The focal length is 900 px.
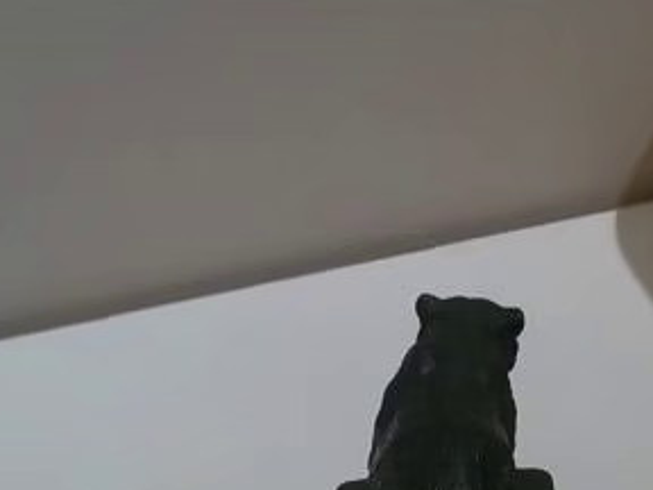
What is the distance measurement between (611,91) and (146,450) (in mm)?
190

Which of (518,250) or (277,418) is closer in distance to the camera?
(277,418)

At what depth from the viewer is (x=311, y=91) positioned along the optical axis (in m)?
0.27

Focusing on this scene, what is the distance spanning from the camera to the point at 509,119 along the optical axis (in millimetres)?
299

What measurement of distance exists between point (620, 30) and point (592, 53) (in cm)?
1.1

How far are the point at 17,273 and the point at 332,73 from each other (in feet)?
0.39

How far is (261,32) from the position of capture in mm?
257

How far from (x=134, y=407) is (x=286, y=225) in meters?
0.08

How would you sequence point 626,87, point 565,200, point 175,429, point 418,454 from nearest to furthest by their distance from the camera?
point 418,454
point 175,429
point 626,87
point 565,200

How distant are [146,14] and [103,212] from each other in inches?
2.62

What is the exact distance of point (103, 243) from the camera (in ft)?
0.96

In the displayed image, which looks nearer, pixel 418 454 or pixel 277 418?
pixel 418 454

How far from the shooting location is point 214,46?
257mm

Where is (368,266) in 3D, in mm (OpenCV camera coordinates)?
(15, 8, 312)

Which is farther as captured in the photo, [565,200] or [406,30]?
[565,200]

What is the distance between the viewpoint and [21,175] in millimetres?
269

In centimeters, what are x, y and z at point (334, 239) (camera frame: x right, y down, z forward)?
(0.3, -0.2, 31.4)

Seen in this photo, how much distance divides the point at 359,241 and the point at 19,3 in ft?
0.44

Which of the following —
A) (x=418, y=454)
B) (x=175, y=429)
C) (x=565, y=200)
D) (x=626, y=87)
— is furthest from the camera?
(x=565, y=200)

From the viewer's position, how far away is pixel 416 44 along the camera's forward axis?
0.27m

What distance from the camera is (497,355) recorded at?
0.598 feet

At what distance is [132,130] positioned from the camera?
268 mm

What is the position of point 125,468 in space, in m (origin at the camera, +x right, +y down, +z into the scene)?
(-0.057, 0.063, 0.252)
